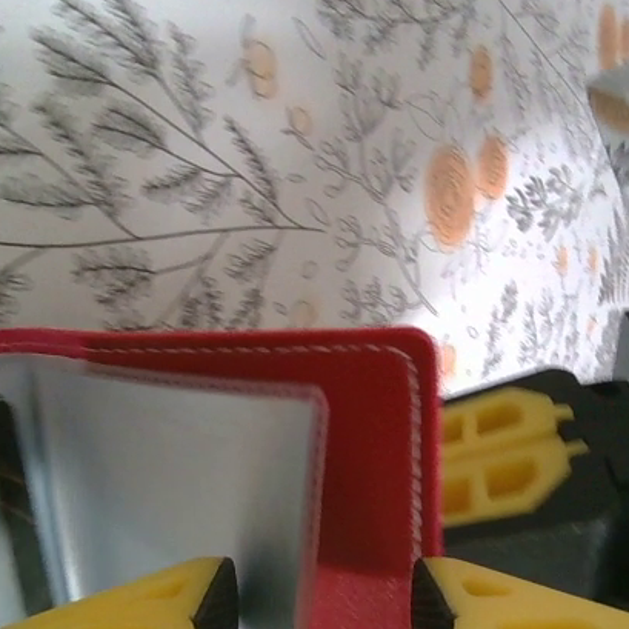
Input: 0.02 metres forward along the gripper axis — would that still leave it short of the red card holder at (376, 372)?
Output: No
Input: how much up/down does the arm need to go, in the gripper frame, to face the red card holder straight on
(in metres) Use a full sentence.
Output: In the gripper frame, the vertical correction needed to align with the red card holder is 0.032 metres up.
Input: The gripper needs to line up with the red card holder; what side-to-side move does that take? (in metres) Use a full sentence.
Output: In the left-right direction, the red card holder is displaced from the claw by 0.007 metres right.
